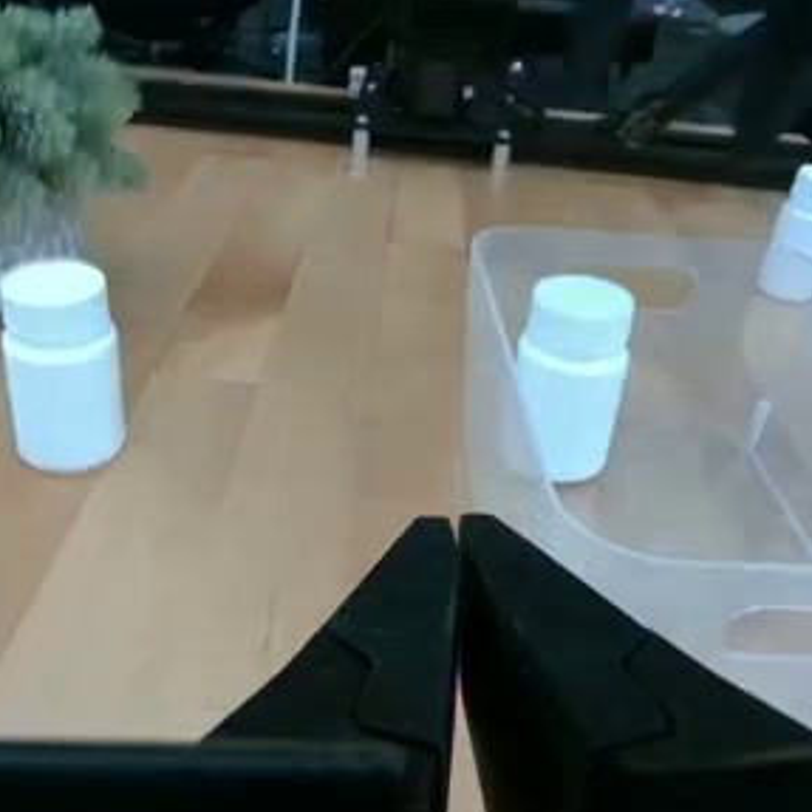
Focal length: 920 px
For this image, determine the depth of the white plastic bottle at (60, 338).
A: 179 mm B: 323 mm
B

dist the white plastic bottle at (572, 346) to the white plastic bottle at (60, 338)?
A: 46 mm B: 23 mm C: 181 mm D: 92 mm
C

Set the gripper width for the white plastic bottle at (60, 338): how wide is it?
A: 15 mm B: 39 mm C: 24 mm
B

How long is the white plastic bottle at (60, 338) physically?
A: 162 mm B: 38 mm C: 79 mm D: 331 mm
C

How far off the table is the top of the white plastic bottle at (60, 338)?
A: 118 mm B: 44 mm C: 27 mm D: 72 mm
D

